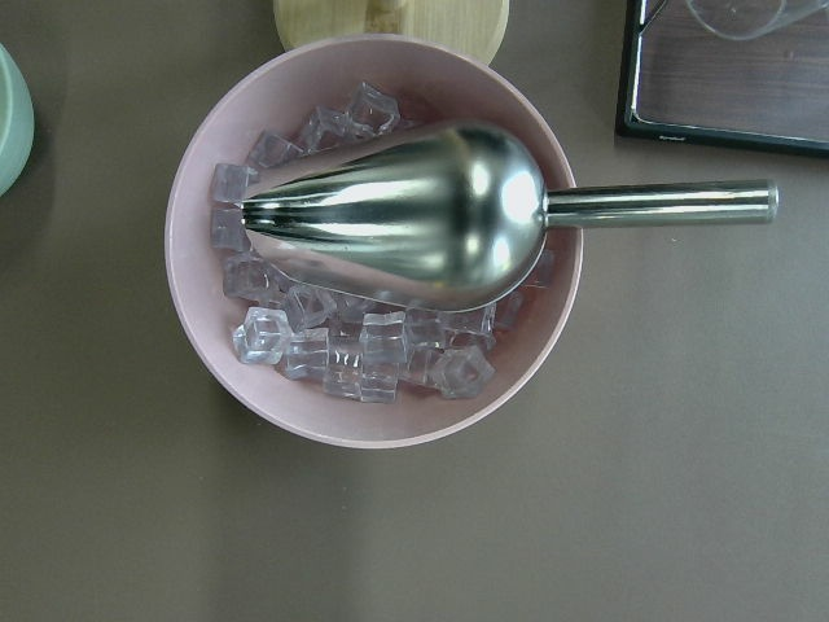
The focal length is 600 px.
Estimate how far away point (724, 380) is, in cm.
38.0
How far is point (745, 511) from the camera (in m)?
0.376
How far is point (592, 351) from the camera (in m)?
0.382
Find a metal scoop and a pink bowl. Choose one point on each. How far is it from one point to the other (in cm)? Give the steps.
Metal scoop: pixel (433, 220), depth ≈ 27.3 cm
Pink bowl: pixel (438, 84), depth ≈ 31.1 cm
Gap in the image plane ≈ 7.6 cm
Depth gap = 31.1 − 27.3 = 3.8 cm
Total distance = √(gap in the image plane² + depth gap²) = √(7.6² + 3.8²) = 8.5 cm
